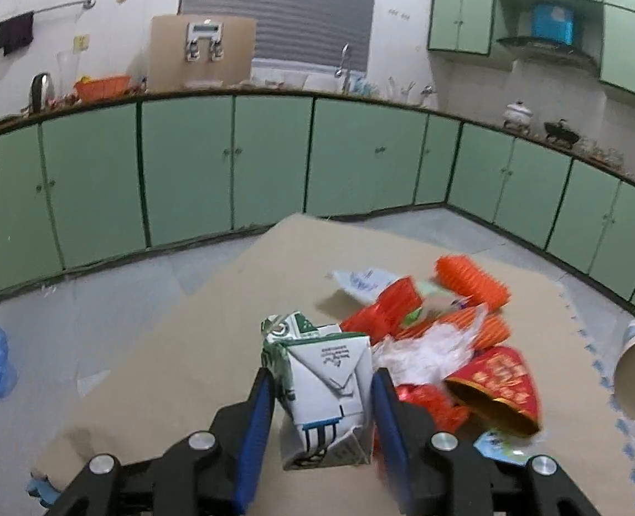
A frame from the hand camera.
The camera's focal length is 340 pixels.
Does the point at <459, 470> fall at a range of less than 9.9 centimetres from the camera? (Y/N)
Y
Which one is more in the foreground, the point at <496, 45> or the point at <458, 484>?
The point at <458, 484> is closer to the camera.
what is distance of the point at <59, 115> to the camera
Estimated at 99.5 centimetres.
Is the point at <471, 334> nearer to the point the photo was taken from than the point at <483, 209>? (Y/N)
Y
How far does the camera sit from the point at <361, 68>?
229.0 centimetres from the camera.
